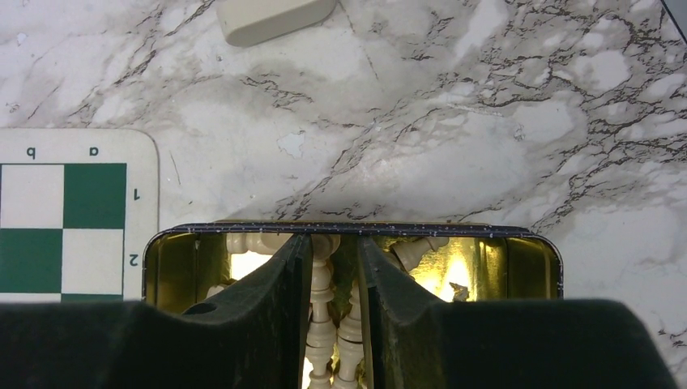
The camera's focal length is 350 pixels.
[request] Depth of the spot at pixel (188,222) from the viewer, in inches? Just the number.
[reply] 7.8
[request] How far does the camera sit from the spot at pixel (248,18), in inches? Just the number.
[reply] 6.9
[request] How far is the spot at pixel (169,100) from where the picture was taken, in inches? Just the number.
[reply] 7.9
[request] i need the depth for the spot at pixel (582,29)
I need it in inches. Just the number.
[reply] 7.6
